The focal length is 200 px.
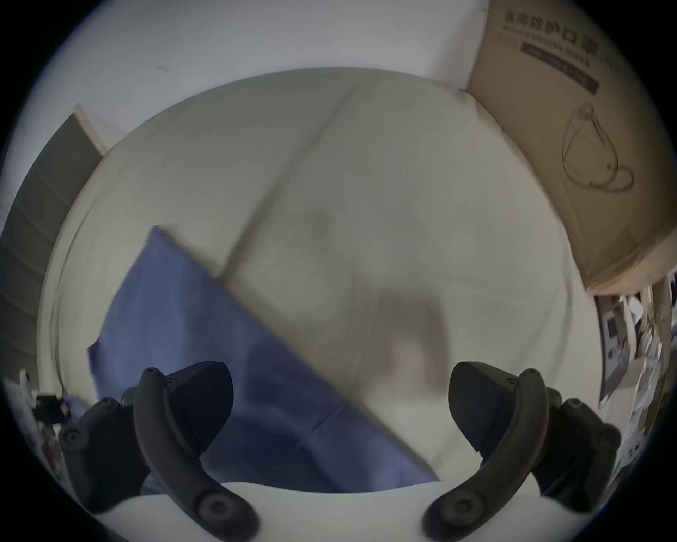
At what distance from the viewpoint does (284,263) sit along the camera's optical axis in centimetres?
11.5

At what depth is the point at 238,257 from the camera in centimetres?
11.7

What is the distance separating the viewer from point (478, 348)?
0.094 metres

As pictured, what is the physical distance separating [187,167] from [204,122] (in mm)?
129

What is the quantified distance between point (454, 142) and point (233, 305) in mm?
263

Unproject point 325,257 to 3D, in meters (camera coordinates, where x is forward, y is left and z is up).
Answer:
(0.116, 0.008, 0.008)

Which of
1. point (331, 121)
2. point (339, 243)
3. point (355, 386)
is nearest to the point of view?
point (355, 386)

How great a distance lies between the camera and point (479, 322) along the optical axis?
100 millimetres

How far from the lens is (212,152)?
0.541 ft

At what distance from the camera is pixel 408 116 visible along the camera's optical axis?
0.621 ft

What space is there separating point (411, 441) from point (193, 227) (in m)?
0.203

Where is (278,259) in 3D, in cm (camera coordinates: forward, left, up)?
(11.6, 3.6, 0.7)

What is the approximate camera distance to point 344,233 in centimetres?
12.3

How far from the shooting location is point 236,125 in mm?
185

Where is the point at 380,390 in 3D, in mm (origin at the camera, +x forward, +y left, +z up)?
(88, -21, -60)

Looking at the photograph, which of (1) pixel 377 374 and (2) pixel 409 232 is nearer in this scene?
(1) pixel 377 374

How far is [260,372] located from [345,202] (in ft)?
0.385

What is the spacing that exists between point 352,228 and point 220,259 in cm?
8.8

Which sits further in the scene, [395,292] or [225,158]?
[225,158]

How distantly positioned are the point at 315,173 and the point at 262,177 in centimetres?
4.3

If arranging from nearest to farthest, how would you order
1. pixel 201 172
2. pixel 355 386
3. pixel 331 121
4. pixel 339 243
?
pixel 355 386 < pixel 339 243 < pixel 201 172 < pixel 331 121

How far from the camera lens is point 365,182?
140 millimetres

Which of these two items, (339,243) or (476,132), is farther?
(476,132)
